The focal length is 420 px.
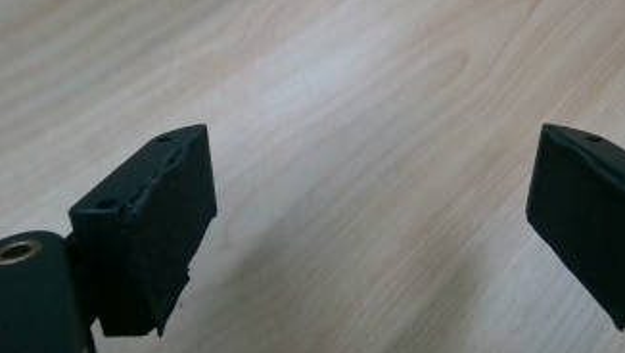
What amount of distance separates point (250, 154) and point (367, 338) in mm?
63

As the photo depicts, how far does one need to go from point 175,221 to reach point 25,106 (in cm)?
8.8

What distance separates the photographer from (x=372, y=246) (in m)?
0.118

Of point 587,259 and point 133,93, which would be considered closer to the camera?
point 587,259

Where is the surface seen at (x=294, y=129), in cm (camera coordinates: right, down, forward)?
(-0.6, -1.5, 13.3)

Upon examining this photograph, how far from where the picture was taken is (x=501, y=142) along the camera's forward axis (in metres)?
0.131

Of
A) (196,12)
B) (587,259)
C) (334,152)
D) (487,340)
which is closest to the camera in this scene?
(587,259)

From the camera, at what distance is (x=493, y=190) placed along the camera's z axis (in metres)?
0.124

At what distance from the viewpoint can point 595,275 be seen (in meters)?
0.079

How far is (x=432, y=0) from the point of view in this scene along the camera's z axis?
0.514 ft

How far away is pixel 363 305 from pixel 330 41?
9.1cm

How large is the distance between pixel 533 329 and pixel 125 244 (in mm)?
101

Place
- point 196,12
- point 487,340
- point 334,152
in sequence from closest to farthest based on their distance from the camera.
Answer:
point 487,340 < point 334,152 < point 196,12

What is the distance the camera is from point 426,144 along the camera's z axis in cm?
13.1

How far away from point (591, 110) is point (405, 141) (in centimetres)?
6.7

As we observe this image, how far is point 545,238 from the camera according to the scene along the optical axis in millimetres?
93

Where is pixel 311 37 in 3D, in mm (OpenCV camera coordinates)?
(0, -50, 149)

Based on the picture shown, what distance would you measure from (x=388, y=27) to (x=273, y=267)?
0.095m

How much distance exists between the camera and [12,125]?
13.5 cm

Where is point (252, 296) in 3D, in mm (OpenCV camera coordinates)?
(-16, 32, 113)

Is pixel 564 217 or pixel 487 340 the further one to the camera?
pixel 487 340

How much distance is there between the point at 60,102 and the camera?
0.139 metres
